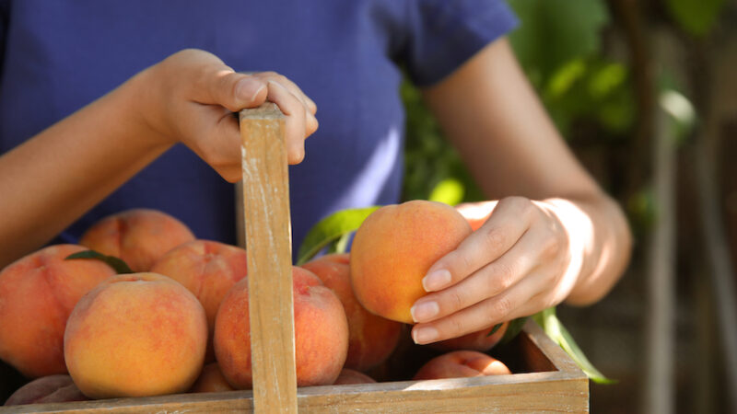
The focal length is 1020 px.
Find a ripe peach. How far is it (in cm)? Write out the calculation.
Location: (135, 338)
Edges: (65, 354), (205, 321)
Span in the image = sqrt((205 - 65)^2 + (354 - 321)^2) = 144 px
Actual span: about 7.6 cm
Distance = focal length * actual span / span in the image = 1020 * 7.6 / 144 = 53.8 cm
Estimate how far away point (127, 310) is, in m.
0.545
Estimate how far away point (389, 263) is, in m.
0.579
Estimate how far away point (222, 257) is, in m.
0.614
